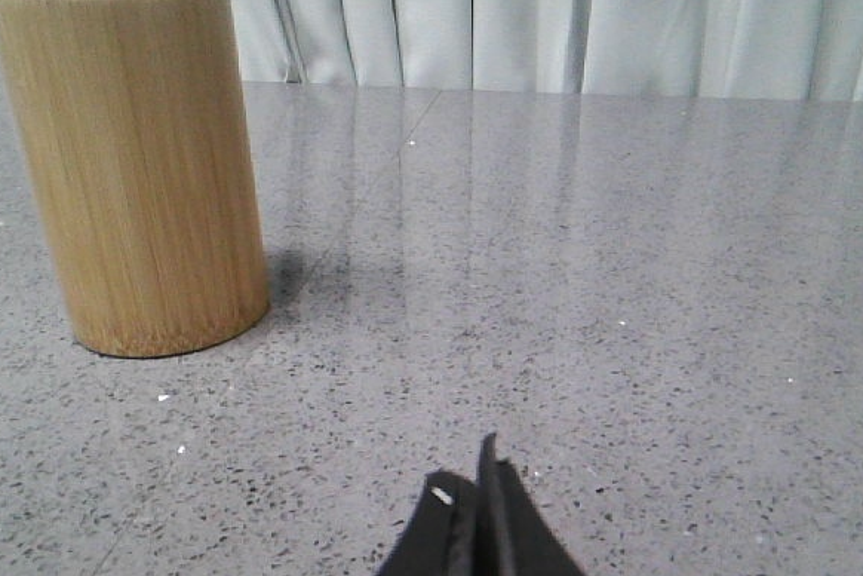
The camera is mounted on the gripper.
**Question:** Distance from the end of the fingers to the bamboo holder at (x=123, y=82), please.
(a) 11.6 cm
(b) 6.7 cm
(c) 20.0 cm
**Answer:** c

